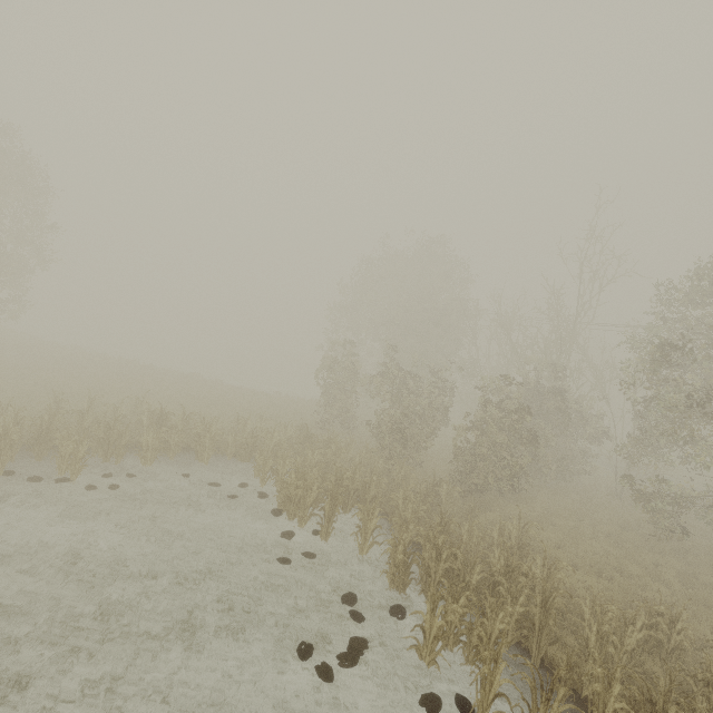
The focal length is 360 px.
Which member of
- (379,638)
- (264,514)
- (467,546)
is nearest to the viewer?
(379,638)

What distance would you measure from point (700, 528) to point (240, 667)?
73.5 feet

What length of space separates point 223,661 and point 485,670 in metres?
4.85

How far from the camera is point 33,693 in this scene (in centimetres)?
568

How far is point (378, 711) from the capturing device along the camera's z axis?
6547mm

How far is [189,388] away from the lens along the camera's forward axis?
82.6 ft

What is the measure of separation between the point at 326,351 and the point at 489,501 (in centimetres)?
2245

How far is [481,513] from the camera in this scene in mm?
14977

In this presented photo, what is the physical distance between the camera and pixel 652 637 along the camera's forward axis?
8.12 meters

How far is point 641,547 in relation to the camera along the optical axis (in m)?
13.8

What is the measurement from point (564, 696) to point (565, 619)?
2.71 m

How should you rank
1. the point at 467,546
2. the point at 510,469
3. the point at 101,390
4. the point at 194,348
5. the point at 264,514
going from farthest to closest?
the point at 194,348
the point at 101,390
the point at 510,469
the point at 264,514
the point at 467,546

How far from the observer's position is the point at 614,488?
74.2 ft

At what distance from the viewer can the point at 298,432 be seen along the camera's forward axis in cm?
1759

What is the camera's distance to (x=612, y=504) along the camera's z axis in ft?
64.0

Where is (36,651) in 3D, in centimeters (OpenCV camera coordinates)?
(-566, 521, 630)

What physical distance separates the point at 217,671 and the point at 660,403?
14.8 metres

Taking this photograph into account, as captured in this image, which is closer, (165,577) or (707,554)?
(165,577)

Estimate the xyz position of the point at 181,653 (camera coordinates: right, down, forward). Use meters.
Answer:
(-3.37, 5.70, 6.84)

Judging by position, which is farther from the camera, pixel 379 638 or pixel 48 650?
pixel 379 638

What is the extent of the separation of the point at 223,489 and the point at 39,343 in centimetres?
2966

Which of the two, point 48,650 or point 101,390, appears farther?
point 101,390
